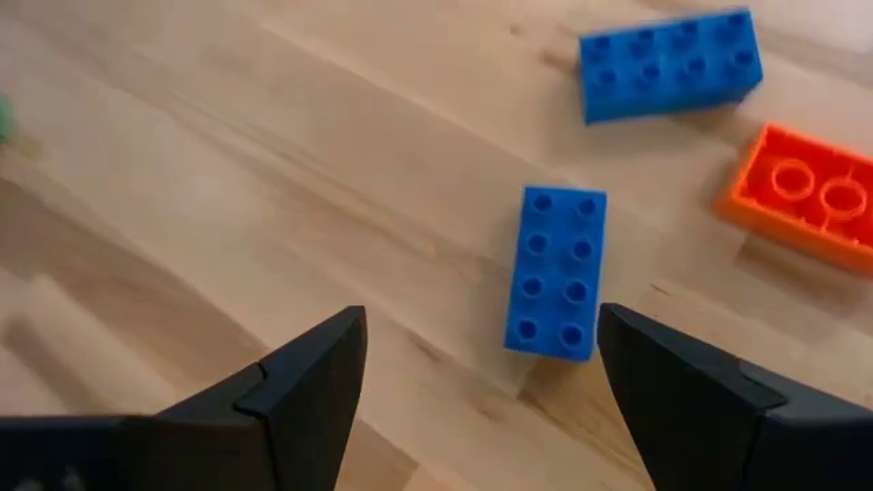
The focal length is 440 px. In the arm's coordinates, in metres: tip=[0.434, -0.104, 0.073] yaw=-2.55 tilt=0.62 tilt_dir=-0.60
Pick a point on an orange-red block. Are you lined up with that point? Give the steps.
Orange-red block: at (798, 197)
Where the gripper would land, going straight down: (513, 328)
Error right in the picture ≈ 0.101 m
Error up in the picture ≈ 0.044 m
Picture right, in the arm's axes = (cos(yaw), sin(yaw)) = (cos(-2.55), sin(-2.55)) = (-0.830, -0.558)
Picture up, in the arm's axes = (-sin(yaw), cos(yaw)) = (0.558, -0.830)
Move = error right × picture right + error up × picture up = 0.101 × (-0.830, -0.558) + 0.044 × (0.558, -0.830) = (-0.059, -0.093) m
Goal = tip + move = (0.434, -0.104) + (-0.059, -0.093) = (0.375, -0.197) m
Distance to move = √((-0.059)² + (-0.093)²) = 0.110 m
Lined up (within 0.02 m)? 0.110 ≥ 0.02, so no
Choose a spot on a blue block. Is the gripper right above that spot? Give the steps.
Blue block: at (677, 66)
Where the gripper would land, going straight down: (513, 328)
Error right in the picture ≈ 0.067 m
Error up in the picture ≈ 0.102 m
Picture right, in the arm's axes = (cos(yaw), sin(yaw)) = (cos(-2.55), sin(-2.55)) = (-0.830, -0.558)
Picture up, in the arm's axes = (-sin(yaw), cos(yaw)) = (0.558, -0.830)
Move = error right × picture right + error up × picture up = 0.067 × (-0.830, -0.558) + 0.102 × (0.558, -0.830) = (0.001, -0.122) m
Goal = tip + move = (0.434, -0.104) + (0.001, -0.122) = (0.435, -0.226) m
Distance to move = √(0.001² + (-0.122)²) = 0.122 m
Lined up (within 0.02 m)? 0.122 ≥ 0.02, so no
